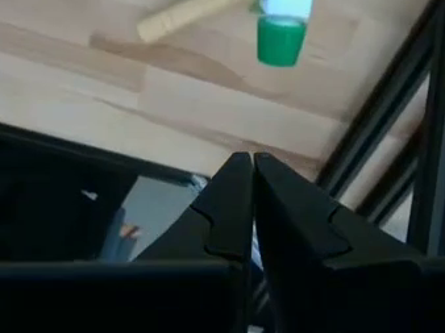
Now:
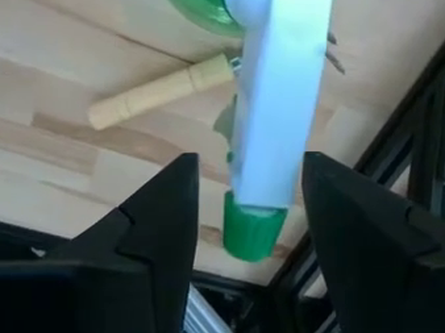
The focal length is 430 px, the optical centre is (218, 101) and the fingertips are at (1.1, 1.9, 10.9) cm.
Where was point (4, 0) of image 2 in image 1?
out of view
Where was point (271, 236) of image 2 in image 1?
[295, 44]
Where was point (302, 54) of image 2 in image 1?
out of view
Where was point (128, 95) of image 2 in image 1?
[172, 10]
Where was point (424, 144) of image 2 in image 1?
[443, 44]
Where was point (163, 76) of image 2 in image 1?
out of view
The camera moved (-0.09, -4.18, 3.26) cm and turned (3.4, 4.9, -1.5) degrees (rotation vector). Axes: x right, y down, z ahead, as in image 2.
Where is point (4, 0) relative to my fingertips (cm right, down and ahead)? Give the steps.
Same point in image 1: out of view, so can't triangulate
Depth by eye ~ 23.8 cm
Right of the camera ~ -12.0 cm
Down from the camera ~ -5.7 cm
Offset = (right, down, depth) - fingertips = (-12.0, -5.7, 23.8) - (1.1, 1.9, 10.9) = (-13.1, -7.6, 12.9) cm
Is that point where the fingertips would close? no
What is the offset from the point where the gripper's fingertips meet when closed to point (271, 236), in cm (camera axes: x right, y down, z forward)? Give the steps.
Same point in image 1: (295, 44)
Lens distortion: small
With the camera's turn undone = (295, 44) rotated by (-3.4, -4.9, 1.5) degrees = (258, 72)
Disparity in y = 72 - 236 = -164 px
Pixels from centre = 72 - 101 = -29 px
Depth = (focal length * move down - pixels from centre * move ahead) / disparity = (430 * (-4.18) - (-29) * 3.26) / (-164) = (-1797.4 - (-94.54)) / (-164) = -1702.86 / (-164) = 10.4 cm
Right of the camera = (x - centre x) * depth / focal length = (271 - 218) * 10.4 / 430 = 1.3 cm
Down from the camera = (y - centre y) * depth / focal length = (236 - 101) * 10.4 / 430 = 3.3 cm
Offset = (right, down, depth) - fingertips = (1.3, 3.3, 10.4) - (1.1, 1.9, 10.9) = (0.2, 1.4, -0.5) cm
Is that point where the fingertips would close? maybe
